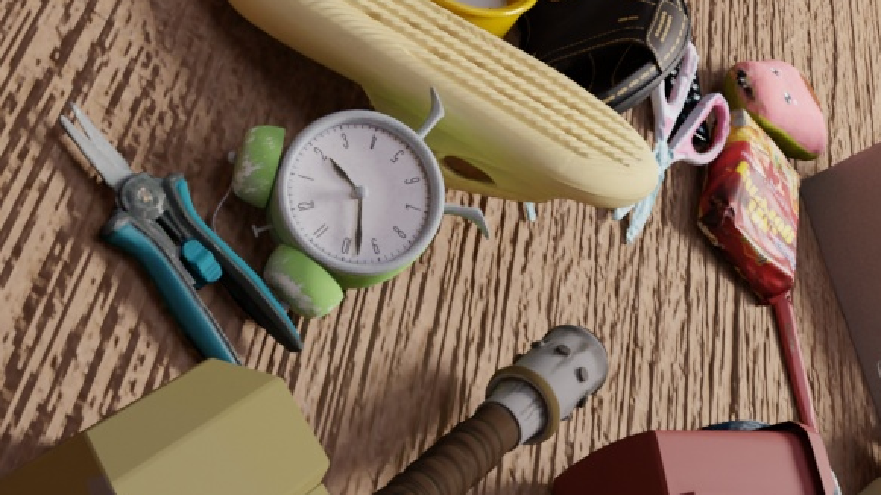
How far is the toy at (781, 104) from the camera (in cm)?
110.7
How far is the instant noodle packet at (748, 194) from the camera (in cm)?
102.3
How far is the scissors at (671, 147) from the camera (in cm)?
94.5
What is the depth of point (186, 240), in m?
0.602
